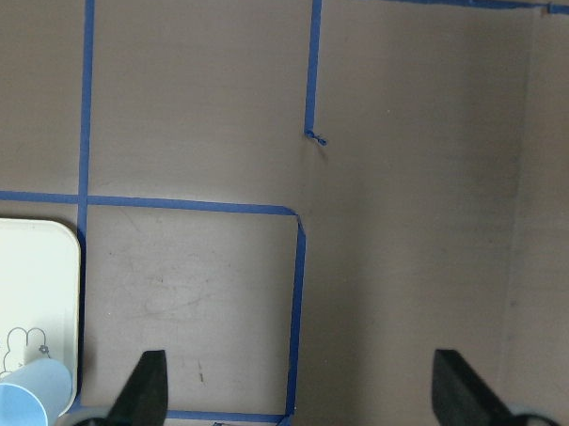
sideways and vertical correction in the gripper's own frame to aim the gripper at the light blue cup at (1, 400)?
The gripper should go 28.3 cm to the left and 17.0 cm down.
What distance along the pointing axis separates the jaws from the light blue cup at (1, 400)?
25.9 cm along the approach axis.
